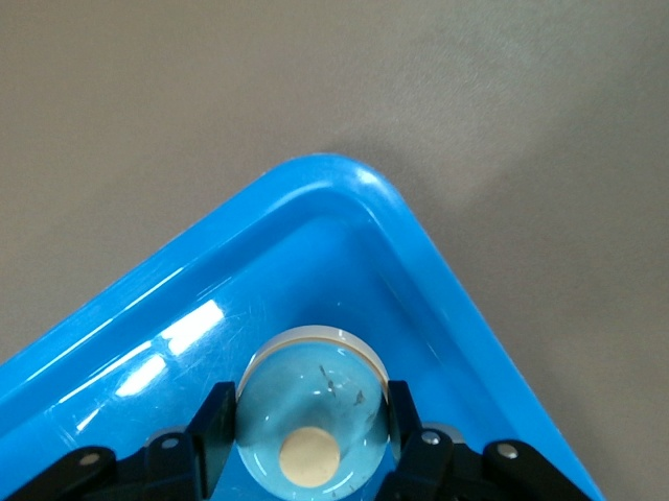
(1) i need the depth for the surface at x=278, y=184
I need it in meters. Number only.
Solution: 0.154
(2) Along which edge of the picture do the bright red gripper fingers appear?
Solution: The bottom edge, but they are black.
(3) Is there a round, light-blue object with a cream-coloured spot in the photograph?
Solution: Yes, there is one near the bottom of the photograph.
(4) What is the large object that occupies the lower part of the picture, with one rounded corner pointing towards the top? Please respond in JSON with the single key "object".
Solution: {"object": "blue tray"}
